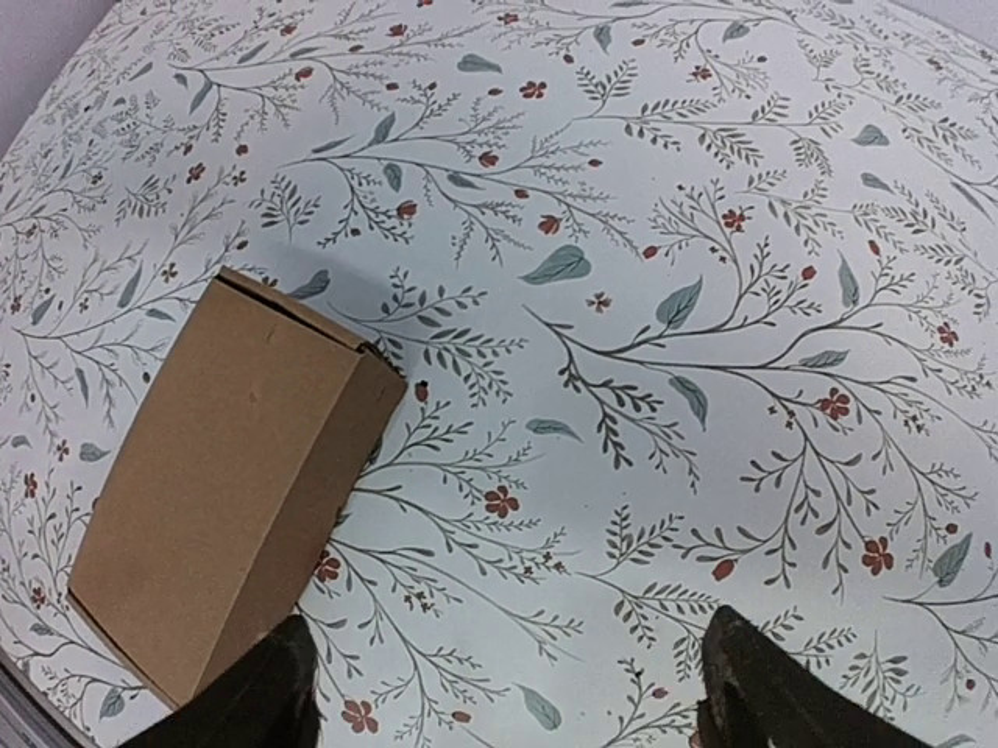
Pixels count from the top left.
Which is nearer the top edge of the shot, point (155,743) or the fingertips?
The fingertips.
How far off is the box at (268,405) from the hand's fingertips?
14.4 cm.
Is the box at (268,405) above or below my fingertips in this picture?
Above.
